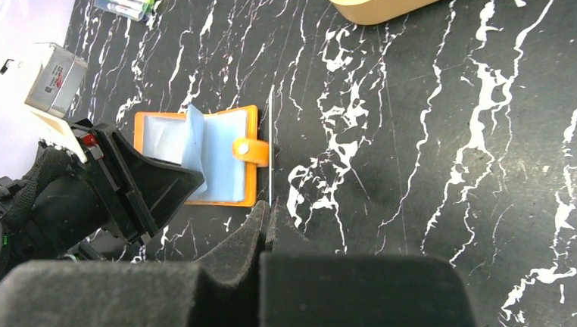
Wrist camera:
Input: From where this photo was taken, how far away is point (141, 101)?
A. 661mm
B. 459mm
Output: B
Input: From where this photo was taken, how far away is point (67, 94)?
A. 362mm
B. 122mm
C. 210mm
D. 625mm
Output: C
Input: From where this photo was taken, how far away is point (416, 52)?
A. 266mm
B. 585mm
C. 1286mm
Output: A
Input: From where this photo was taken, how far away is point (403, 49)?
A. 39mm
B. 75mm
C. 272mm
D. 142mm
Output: C
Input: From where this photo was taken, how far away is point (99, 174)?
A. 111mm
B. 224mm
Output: B
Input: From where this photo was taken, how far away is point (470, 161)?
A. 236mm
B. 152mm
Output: A
